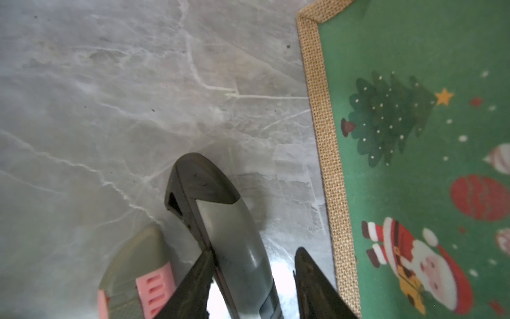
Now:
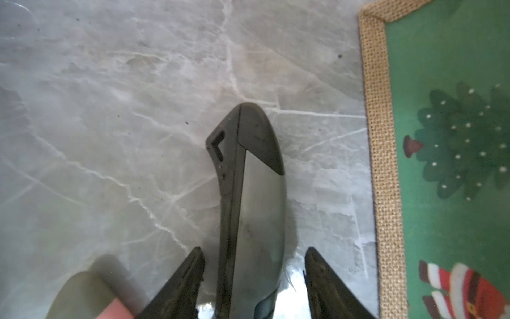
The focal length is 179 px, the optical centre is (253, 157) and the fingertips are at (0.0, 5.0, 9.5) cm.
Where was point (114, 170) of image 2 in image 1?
[85, 157]
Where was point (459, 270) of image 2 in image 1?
[387, 222]
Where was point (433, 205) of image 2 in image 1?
[366, 174]
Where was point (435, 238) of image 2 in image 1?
[370, 200]
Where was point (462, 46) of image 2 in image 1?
[372, 41]
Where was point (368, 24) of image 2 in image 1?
[304, 25]
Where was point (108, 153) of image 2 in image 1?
[77, 142]
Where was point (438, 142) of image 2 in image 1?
[365, 121]
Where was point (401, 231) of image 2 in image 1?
[345, 199]
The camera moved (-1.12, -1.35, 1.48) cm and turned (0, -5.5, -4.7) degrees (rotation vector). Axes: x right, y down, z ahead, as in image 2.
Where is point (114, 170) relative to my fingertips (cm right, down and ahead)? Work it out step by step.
In image 1: (85, 157)
Lens distortion: small
Corrected for the turn = (85, 157) rotated by (0, 5.5, 4.7) degrees = (115, 145)
Parallax in y = 145 - 170 = -25 px
Pixels from centre = 145 - 157 = -12 px
Depth = (focal length * move down - pixels from centre * move ahead) / parallax = (179 * (-1.35) - (-12) * 1.48) / (-25) = (-241.65 - (-17.76)) / (-25) = -223.89 / (-25) = 9.0 cm
Right of the camera = (x - centre x) * depth / focal length = (114 - 253) * 9.0 / 179 = -7.0 cm
Down from the camera = (y - centre y) * depth / focal length = (170 - 157) * 9.0 / 179 = 0.7 cm
From the fingertips = (right, down, depth) - fingertips = (-7.0, 0.7, 9.0) - (0.0, 5.0, 9.5) = (-7.0, -4.3, -0.5) cm
Between the fingers? no
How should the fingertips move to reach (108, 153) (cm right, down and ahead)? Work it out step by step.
In image 1: (77, 142)
Lens distortion: small
Corrected for the turn = (77, 142) rotated by (0, 5.5, 4.7) degrees = (110, 131)
Parallax in y = 131 - 153 = -22 px
Pixels from centre = 131 - 157 = -26 px
Depth = (focal length * move down - pixels from centre * move ahead) / parallax = (179 * (-1.35) - (-26) * 1.48) / (-22) = (-241.65 - (-38.48)) / (-22) = -203.17 / (-22) = 9.2 cm
Right of the camera = (x - centre x) * depth / focal length = (108 - 253) * 9.2 / 179 = -7.5 cm
Down from the camera = (y - centre y) * depth / focal length = (153 - 157) * 9.2 / 179 = -0.2 cm
From the fingertips = (right, down, depth) - fingertips = (-7.5, -0.2, 9.2) - (0.0, 5.0, 9.5) = (-7.5, -5.2, -0.3) cm
Between the fingers? no
